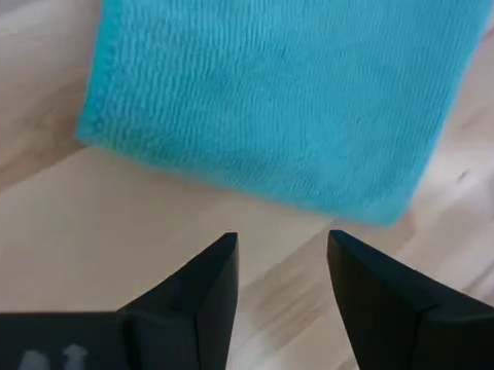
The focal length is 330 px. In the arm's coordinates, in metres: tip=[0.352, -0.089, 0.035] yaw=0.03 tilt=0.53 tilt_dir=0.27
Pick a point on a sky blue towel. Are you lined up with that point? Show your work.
Sky blue towel: pixel (279, 98)
Going straight down, the gripper lands at: (228, 214)
Error right in the image ≈ 0.019 m
Error up in the image ≈ 0.048 m
Image right, in the arm's axes = (cos(yaw), sin(yaw)) = (cos(0.03), sin(0.03)) = (1.000, 0.030)
Image up, in the arm's axes = (-sin(yaw), cos(yaw)) = (-0.030, 1.000)
Move = error right · image right + error up · image up = 0.019 · (1.000, 0.030) + 0.048 · (-0.030, 1.000) = (0.018, 0.049) m
New position = tip + move = (0.352, -0.089) + (0.018, 0.049) = (0.370, -0.040) m
Distance to move = √(0.018² + 0.049²) = 0.052 m
Lined up (within 0.02 m)? 0.052 ≥ 0.02, so no
